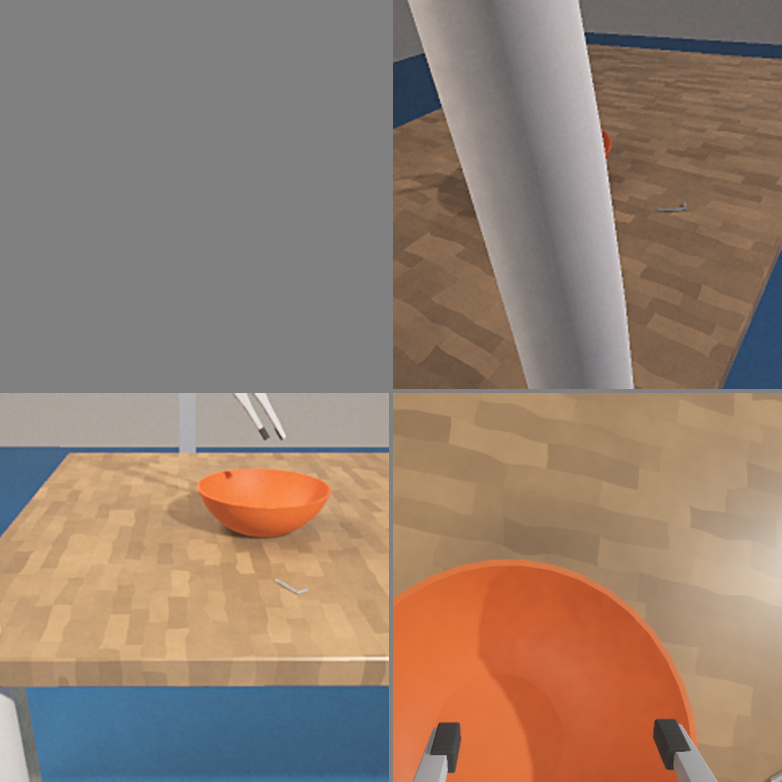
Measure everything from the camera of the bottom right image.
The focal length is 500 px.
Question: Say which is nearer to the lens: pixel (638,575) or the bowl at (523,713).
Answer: bowl at (523,713)

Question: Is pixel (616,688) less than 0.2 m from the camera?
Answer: No

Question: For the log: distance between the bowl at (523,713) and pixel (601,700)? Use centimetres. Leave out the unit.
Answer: 4.3

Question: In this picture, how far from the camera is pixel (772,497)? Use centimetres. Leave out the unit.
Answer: 36.4

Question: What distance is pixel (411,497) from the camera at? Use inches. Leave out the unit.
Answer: 11.1

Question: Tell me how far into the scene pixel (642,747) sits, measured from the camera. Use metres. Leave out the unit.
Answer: 0.264

